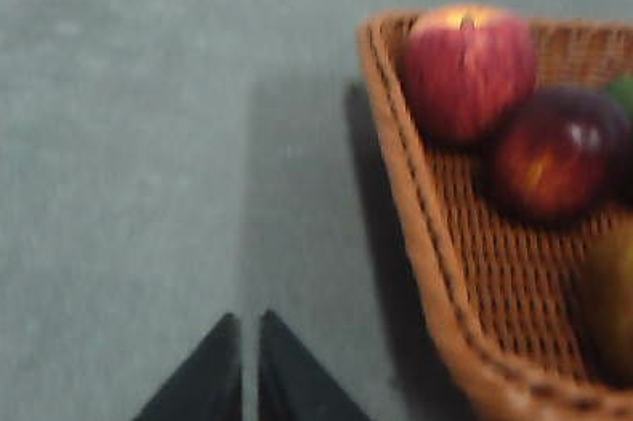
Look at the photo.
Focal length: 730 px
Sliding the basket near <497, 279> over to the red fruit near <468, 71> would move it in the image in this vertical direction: up.
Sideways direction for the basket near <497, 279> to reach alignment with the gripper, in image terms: left.
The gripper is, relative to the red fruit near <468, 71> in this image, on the left.
